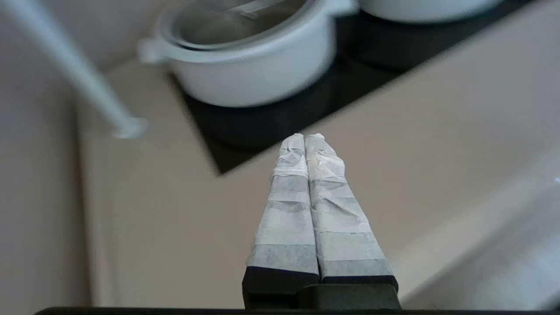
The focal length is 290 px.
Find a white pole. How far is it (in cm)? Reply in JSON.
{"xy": [45, 31], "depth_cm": 38.3}
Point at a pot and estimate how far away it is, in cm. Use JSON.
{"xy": [239, 72], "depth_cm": 45.2}
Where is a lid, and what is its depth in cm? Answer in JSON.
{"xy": [215, 24], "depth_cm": 64.9}
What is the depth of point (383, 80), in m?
0.52
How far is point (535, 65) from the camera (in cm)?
47.4
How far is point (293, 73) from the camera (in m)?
0.48
